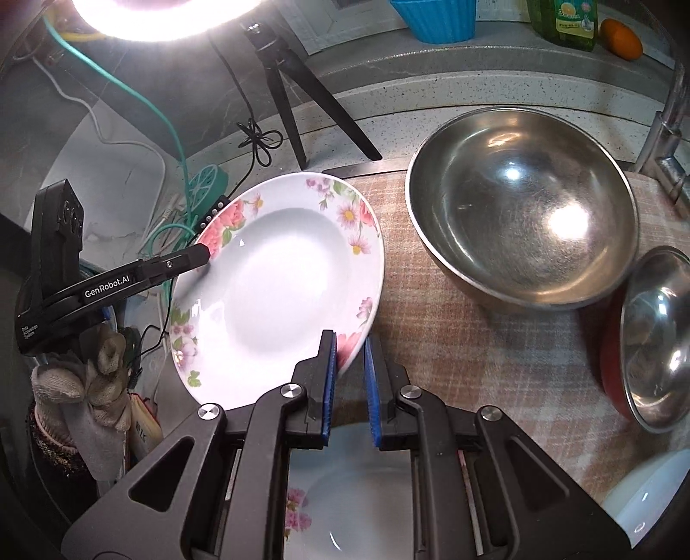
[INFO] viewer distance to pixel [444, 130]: 5.8 in.
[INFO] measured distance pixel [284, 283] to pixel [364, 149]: 7.3 in.
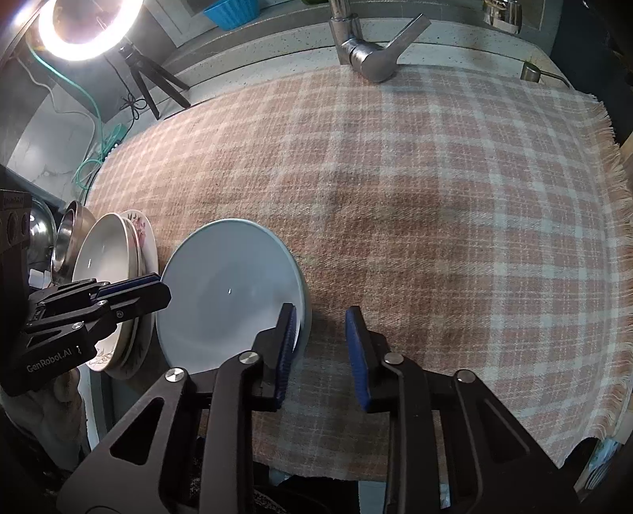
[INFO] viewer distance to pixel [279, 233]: 7.2 in.
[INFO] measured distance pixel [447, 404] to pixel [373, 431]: 3.6 in.
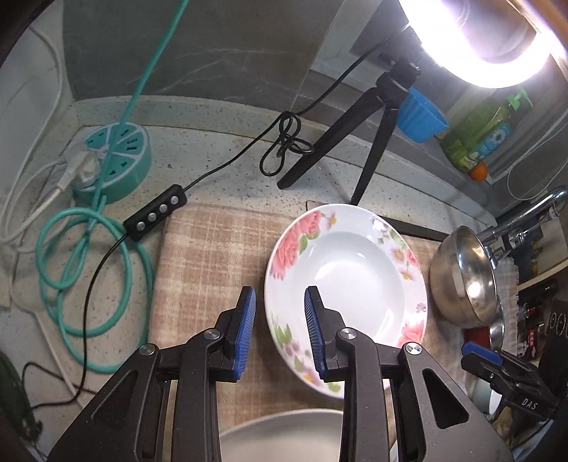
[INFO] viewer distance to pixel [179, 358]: 2.6 in.
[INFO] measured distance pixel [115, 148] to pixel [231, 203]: 6.4 in.
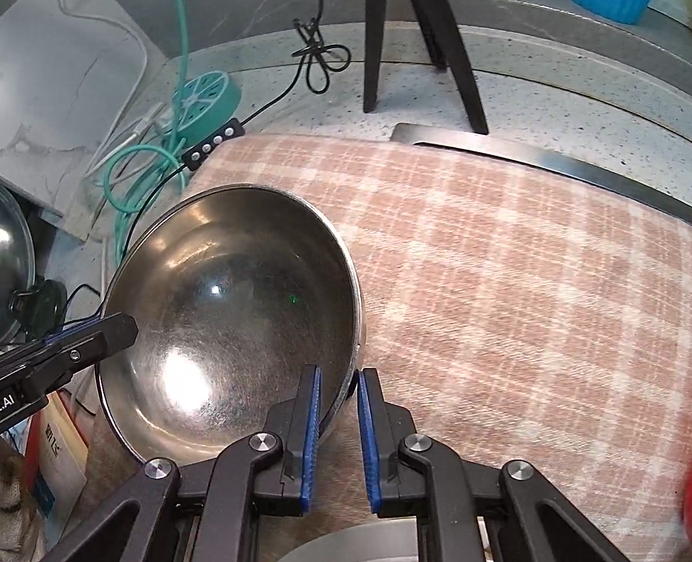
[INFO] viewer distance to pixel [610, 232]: 6.4 in.
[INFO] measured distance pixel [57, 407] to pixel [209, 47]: 19.6 in.
